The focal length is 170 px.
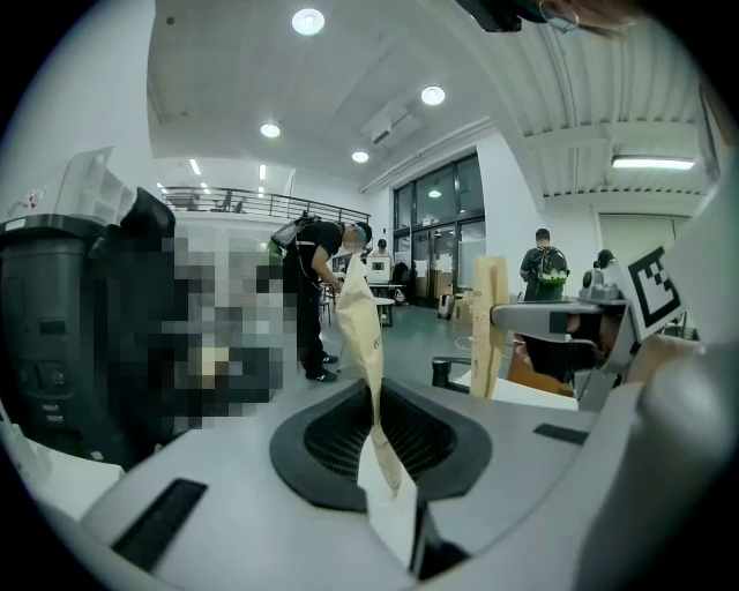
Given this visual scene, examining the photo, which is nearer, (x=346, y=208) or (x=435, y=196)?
(x=435, y=196)

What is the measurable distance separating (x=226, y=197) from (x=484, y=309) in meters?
6.054

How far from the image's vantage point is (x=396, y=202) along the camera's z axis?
5650mm

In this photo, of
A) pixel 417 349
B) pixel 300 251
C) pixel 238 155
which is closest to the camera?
pixel 300 251

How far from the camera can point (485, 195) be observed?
10.407 ft

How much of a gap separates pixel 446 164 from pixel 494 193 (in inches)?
75.59

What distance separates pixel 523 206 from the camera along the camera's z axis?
8.581ft

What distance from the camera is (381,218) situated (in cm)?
576.8

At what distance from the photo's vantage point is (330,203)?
5.420m

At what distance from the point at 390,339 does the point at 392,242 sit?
4.190m

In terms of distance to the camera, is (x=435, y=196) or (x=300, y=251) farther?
(x=435, y=196)

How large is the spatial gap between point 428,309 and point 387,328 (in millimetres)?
2127

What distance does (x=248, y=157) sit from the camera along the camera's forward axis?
3.686 metres

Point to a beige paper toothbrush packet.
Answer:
[360, 322]

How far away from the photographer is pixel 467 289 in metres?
4.084

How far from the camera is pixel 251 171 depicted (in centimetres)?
406.2

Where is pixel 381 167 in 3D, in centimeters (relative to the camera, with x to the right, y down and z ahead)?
(36.8, -431.2, 516.5)

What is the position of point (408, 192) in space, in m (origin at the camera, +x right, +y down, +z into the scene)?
(1.241, -3.416, 5.257)
